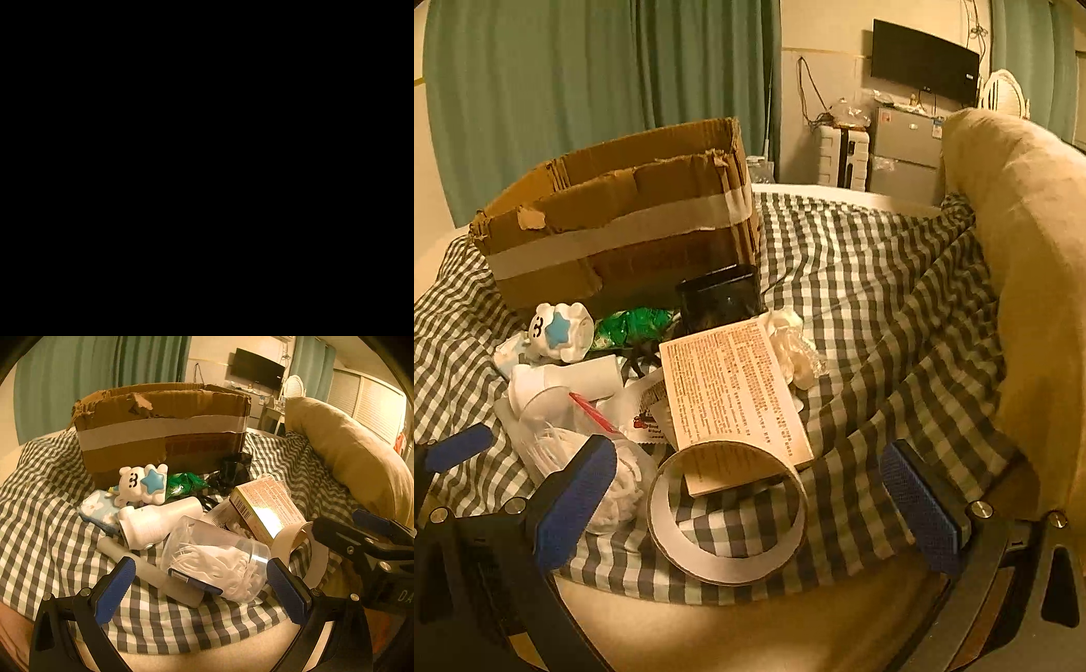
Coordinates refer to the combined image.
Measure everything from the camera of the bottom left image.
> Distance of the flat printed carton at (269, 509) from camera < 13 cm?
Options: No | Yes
No
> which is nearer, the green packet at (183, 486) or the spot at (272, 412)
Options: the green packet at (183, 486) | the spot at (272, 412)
the green packet at (183, 486)
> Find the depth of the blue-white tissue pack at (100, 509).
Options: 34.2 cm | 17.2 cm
17.2 cm
